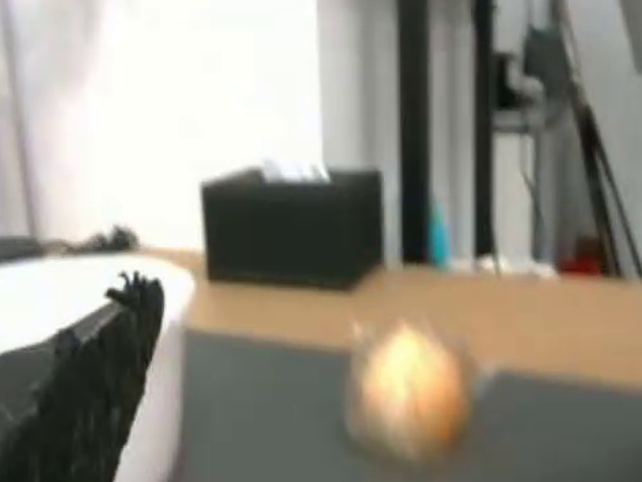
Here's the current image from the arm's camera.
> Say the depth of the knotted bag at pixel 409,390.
0.44 m
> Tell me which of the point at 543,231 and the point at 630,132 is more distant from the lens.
the point at 630,132
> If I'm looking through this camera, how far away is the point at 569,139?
2.86 m
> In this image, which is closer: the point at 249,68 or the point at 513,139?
the point at 249,68
